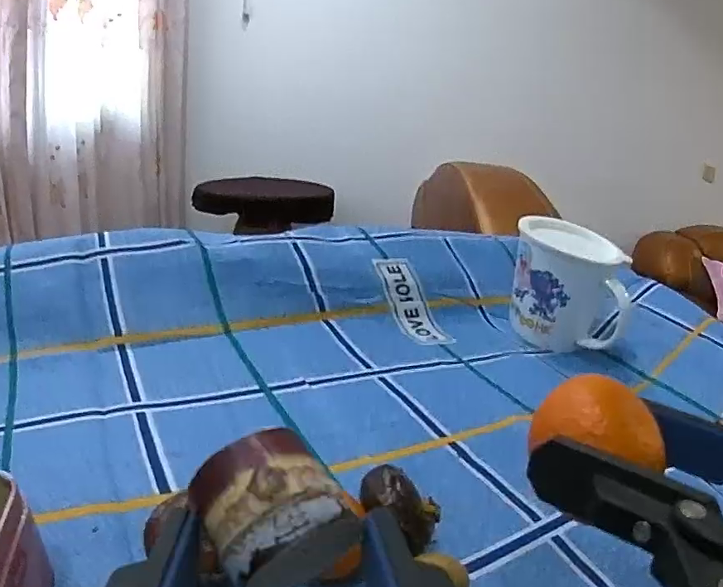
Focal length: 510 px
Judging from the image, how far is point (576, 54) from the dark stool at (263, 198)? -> approx 178 centimetres
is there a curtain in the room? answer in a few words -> yes, on the left
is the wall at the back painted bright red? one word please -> no
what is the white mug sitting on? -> the white mug is on the blue checked tablecloth.
